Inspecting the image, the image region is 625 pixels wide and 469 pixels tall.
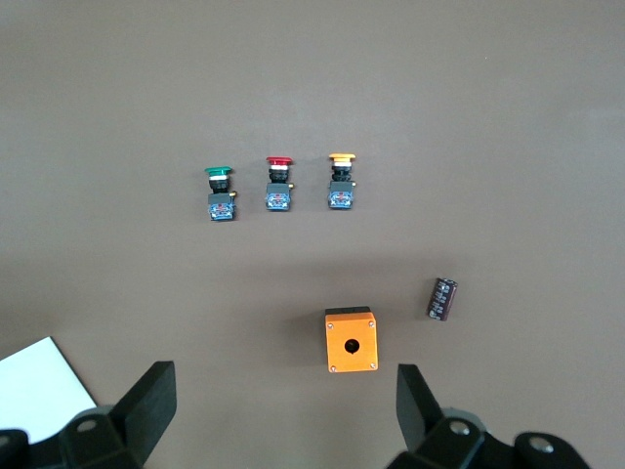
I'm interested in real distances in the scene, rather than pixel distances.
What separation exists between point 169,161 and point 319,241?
26.2cm

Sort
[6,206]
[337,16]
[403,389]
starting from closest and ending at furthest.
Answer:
[403,389]
[337,16]
[6,206]

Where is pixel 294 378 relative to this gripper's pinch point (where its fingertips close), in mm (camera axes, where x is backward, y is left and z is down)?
(-455, 23, 174)

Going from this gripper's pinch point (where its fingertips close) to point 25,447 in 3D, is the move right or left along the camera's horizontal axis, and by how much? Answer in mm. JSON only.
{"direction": "left", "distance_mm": 67}

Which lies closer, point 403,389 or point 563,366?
point 403,389

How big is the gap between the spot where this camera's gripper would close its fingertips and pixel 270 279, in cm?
43.9

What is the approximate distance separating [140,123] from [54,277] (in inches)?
11.16

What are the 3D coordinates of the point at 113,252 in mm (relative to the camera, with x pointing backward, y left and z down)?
(-595, 319, 26)

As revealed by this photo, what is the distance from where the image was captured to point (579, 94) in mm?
559

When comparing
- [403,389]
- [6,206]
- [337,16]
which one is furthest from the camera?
[6,206]

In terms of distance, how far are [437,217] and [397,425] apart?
35.2 centimetres

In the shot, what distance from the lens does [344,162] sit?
550mm

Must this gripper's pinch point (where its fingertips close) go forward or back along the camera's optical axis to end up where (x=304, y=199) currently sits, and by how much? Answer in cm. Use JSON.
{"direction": "forward", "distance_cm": 41.9}

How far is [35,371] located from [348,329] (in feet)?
1.527

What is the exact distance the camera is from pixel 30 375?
0.542 m

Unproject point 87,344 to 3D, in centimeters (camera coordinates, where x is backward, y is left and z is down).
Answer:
(-61.4, 37.3, 17.8)

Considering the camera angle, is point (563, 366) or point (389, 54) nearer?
point (389, 54)

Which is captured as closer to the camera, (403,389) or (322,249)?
(403,389)

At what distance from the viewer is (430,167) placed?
57.5 centimetres

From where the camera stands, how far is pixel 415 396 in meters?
0.122

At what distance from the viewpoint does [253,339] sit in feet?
2.005

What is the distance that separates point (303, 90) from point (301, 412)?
0.515 m

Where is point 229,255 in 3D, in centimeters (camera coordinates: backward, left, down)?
(-59.5, 13.4, 3.1)

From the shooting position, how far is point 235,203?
0.585 meters

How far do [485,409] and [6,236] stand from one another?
0.826 meters

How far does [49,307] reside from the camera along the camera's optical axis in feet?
1.992

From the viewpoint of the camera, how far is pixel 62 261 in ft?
1.961
